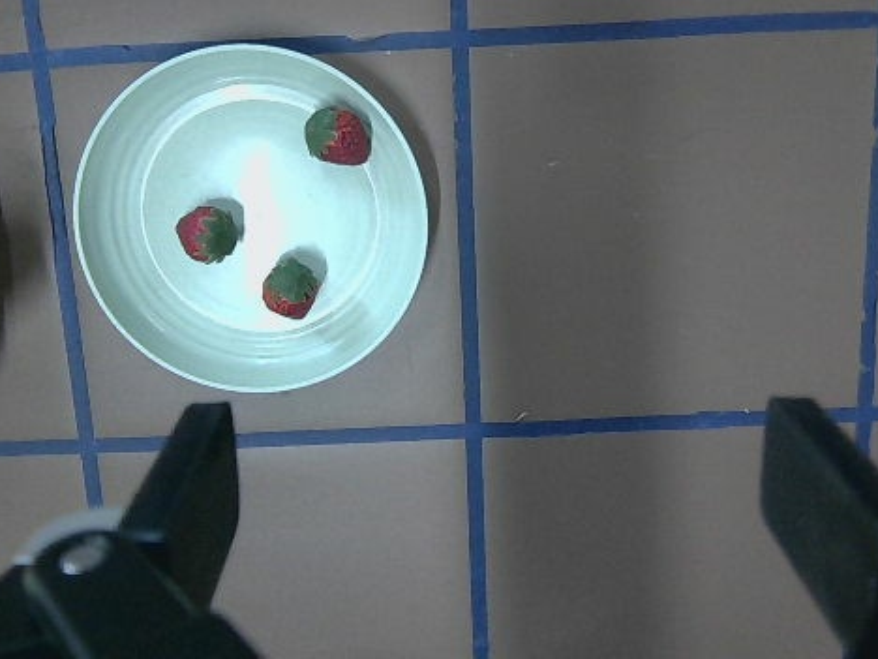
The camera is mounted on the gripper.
If the ratio of the length of the strawberry at pixel (334, 132) to the length of the plate at pixel (205, 132) were reported as less than 1, would that be an error?
No.

Is a small cleared corner of the counter enough for the strawberry at pixel (334, 132) if it's enough for the plate at pixel (205, 132)?
Yes.

